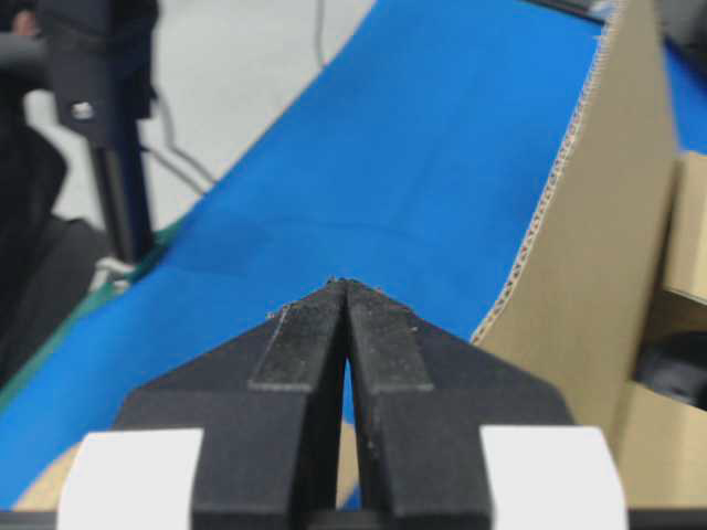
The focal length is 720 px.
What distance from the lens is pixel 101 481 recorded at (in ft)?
0.256

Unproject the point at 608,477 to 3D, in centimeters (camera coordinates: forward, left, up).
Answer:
(7.8, -2.8, -2.2)

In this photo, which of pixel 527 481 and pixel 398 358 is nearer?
pixel 527 481

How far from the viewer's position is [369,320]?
0.425 feet

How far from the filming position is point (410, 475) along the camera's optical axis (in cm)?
7.8

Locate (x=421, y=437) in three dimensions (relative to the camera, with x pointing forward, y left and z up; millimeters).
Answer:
(85, -9, -19)

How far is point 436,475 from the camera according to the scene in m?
0.078

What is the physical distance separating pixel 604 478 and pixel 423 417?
22 millimetres

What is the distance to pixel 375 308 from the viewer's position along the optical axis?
0.132m

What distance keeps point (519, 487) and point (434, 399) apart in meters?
0.019

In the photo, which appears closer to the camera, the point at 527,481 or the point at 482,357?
the point at 527,481

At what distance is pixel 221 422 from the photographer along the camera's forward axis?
3.45 inches

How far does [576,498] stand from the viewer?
77 millimetres

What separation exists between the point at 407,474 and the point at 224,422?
2.4cm

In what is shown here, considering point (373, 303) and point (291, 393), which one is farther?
point (373, 303)

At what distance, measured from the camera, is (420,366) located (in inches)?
4.14

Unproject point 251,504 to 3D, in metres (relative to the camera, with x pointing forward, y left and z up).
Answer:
(0.076, 0.010, -0.024)

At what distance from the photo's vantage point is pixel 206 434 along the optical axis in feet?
0.277

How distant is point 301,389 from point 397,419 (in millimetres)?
16
